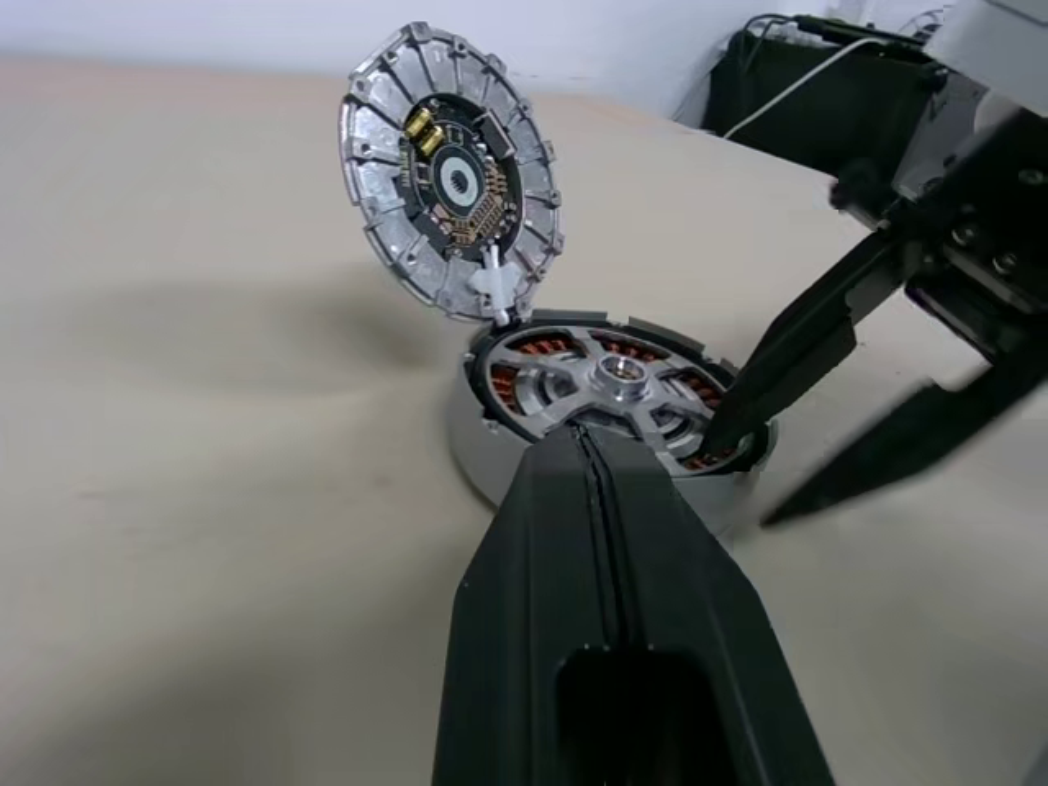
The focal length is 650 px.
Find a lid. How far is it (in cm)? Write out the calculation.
Location: (446, 154)
Endpoints: (386, 45), (522, 318)
Size in pixels = sqrt((522 - 386)^2 + (318 - 45)^2) = 305 px
Real size ≈ 8.9 cm
Depth = focal length * real size / size in pixels = 650 * 8.9 / 305 = 19.0 cm
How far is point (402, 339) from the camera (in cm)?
24.2
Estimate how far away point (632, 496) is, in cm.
7.3
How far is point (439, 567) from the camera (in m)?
0.155
